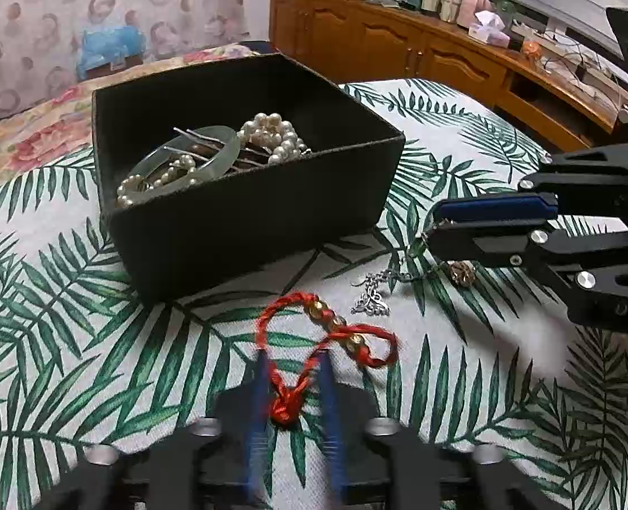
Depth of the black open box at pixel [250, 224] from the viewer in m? 0.135m
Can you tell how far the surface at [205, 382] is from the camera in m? 0.122m
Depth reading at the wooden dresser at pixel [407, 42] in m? 1.195m
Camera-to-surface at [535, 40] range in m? 1.039m
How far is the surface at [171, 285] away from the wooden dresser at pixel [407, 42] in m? 1.453m
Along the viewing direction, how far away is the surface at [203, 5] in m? 1.503m
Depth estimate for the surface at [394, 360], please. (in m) 0.139m
